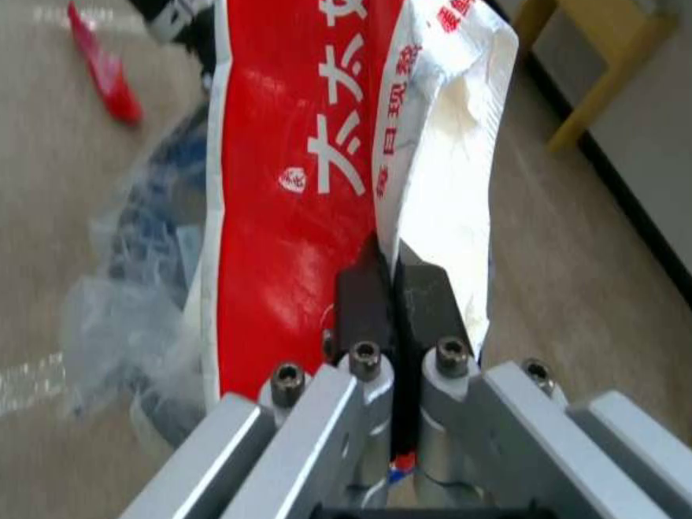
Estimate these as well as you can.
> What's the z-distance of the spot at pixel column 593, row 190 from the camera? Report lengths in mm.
1235 millimetres
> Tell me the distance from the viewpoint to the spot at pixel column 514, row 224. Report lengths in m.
0.976 metres
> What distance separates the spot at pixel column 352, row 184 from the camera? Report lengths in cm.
15.1 centimetres
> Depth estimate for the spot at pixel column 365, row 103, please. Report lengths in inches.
6.1 inches
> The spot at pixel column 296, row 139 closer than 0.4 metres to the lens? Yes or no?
yes
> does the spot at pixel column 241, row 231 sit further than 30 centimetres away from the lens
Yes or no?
no
